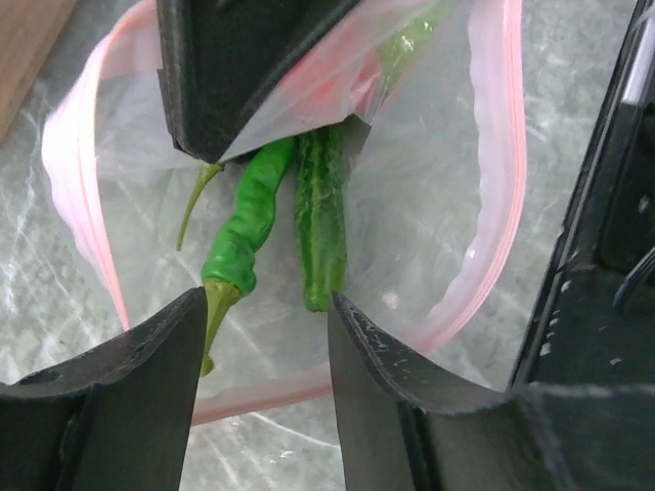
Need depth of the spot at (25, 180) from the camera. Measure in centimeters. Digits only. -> 33
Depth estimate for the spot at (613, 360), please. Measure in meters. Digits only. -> 0.24
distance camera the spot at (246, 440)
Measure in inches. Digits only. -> 9
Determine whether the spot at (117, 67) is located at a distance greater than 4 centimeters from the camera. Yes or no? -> yes
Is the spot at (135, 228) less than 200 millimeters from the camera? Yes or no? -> no
